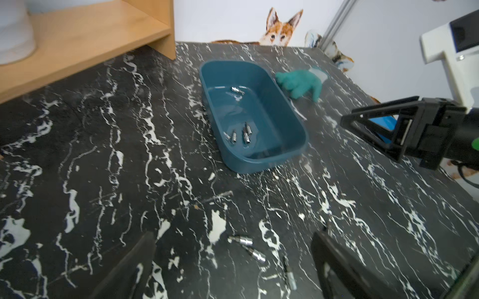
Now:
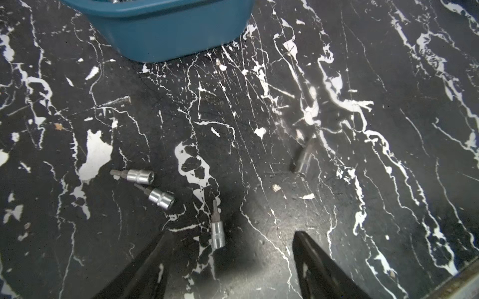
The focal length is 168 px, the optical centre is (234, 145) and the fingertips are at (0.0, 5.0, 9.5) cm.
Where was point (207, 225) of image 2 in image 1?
[282, 275]
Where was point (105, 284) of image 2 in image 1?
out of view
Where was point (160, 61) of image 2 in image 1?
[246, 173]
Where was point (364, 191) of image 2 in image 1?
[363, 256]
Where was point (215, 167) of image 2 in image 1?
[281, 237]
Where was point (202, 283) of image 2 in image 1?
out of view
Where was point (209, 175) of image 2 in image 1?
[279, 242]
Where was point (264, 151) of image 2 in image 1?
[306, 228]
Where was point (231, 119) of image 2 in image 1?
[285, 208]
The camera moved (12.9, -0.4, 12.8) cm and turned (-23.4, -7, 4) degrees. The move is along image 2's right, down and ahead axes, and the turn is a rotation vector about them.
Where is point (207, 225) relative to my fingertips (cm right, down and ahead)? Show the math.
In image 1: (282, 275)
Lens distortion: small
Corrected for the turn = (282, 275) rotated by (23.4, 7, -4) degrees = (300, 187)
Shift in x = 300 - 207 = 93 px
Pixels from centre = 300 - 234 = 66 px
Depth = (focal length * move right - pixels from centre * move ahead) / shift = (168 * 12.9 - 66 * 12.8) / 93 = (2167.2 - 844.8) / 93 = 1322.4 / 93 = 14.2 cm
Right of the camera ≈ -2.3 cm
Down from the camera ≈ 6.3 cm
From the fingertips = (right, down, depth) - fingertips = (-2.3, 6.3, 14.2) - (0.0, 5.0, 9.5) = (-2.3, 1.3, 4.7) cm
Would closing now pinch that exact spot? no
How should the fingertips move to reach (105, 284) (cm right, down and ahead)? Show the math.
In image 1: out of view, so can't triangulate
Depth ≈ 12.5 cm
Right of the camera ≈ -9.6 cm
Down from the camera ≈ 9.8 cm
From the fingertips = (right, down, depth) - fingertips = (-9.6, 9.8, 12.5) - (0.0, 5.0, 9.5) = (-9.6, 4.8, 3.0) cm
Would closing now pinch that exact spot? no
